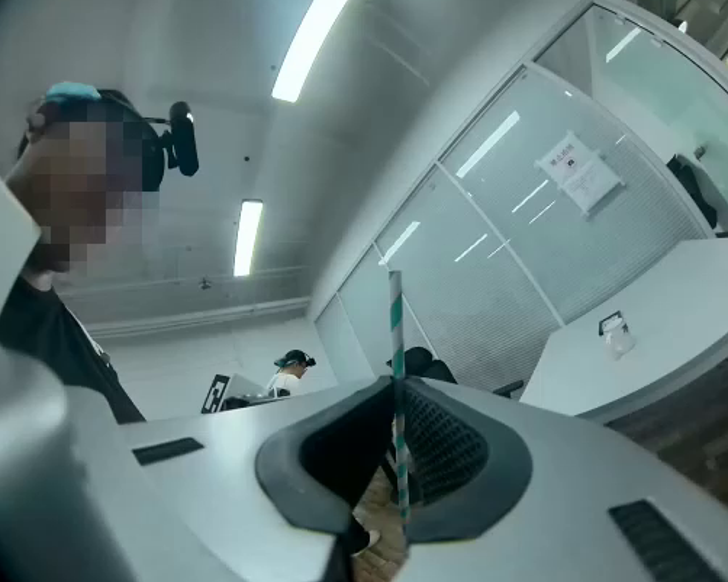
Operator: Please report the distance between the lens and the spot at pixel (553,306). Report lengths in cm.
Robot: 113.5 cm
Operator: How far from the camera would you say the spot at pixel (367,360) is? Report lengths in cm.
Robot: 286.2 cm
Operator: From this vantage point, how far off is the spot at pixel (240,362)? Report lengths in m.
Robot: 3.348 m
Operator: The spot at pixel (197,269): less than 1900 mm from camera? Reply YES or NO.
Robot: NO
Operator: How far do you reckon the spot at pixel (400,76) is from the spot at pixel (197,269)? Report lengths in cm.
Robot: 399.5 cm
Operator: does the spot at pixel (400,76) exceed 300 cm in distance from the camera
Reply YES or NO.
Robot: NO
